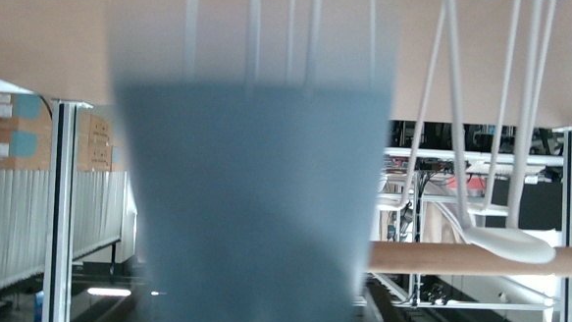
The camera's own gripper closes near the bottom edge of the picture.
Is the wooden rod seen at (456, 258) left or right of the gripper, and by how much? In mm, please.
84 mm right.
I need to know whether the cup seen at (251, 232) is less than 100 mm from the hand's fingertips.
Yep.
